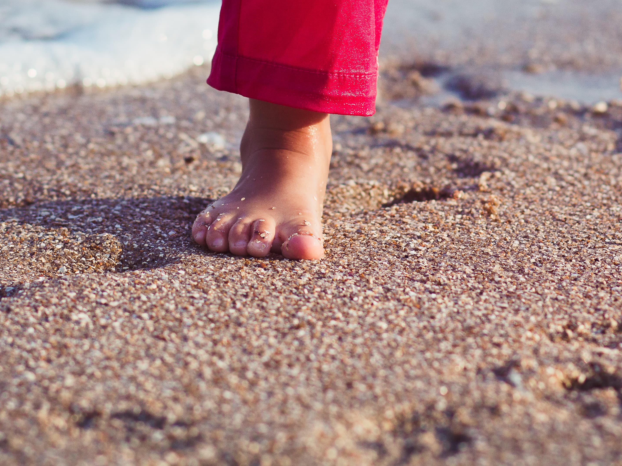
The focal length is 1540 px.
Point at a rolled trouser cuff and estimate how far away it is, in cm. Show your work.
Position in the image: (297, 85)
Edges: (211, 70), (373, 97)
Span in the image = √((373 − 211)² + (97 − 70)²) = 164 px
Real span ≈ 8.3 cm
Depth = focal length × real span ÷ span in the image = 1540 × 8.3 ÷ 164 = 77.9 cm
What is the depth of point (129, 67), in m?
1.08
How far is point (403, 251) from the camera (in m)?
0.77
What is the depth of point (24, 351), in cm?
67.1
